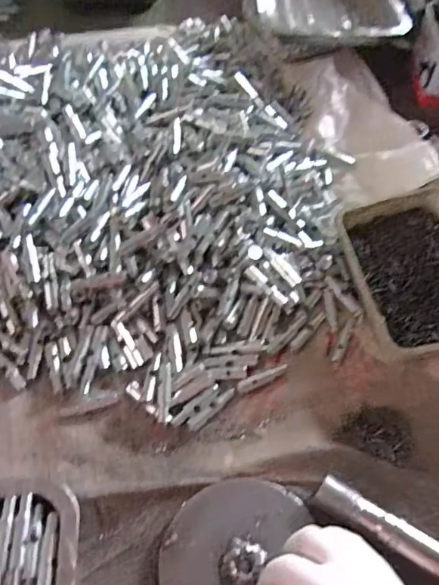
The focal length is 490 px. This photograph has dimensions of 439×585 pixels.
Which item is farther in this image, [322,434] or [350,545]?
[322,434]

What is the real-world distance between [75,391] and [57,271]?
11.5 cm

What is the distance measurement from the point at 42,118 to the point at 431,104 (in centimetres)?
49.6

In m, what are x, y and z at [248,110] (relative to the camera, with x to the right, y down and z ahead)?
(0.035, -0.215, 0.594)

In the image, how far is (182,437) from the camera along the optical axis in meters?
0.43

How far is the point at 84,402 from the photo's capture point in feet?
1.45

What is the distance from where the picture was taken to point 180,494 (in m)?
0.40

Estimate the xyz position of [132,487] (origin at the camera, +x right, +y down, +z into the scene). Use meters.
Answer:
(-0.071, 0.160, 0.396)

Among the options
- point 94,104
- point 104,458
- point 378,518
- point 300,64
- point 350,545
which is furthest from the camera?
point 300,64

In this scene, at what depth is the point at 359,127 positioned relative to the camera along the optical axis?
616 millimetres

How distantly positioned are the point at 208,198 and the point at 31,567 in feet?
1.16

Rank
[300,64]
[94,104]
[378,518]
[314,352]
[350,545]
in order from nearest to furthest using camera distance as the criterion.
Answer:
[350,545]
[378,518]
[314,352]
[94,104]
[300,64]

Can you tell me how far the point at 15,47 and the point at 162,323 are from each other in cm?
46.5

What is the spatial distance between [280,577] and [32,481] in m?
0.20

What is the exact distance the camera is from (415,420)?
43.9cm

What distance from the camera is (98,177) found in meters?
0.53

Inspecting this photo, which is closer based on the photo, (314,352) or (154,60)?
(314,352)

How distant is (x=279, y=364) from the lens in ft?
1.51

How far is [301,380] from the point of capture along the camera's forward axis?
45.8 cm

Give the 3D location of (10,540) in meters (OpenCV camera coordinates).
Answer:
(-0.152, 0.181, 0.354)

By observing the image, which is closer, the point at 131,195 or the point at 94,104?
the point at 131,195

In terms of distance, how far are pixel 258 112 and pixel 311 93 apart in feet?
0.38

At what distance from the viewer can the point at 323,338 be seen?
480mm
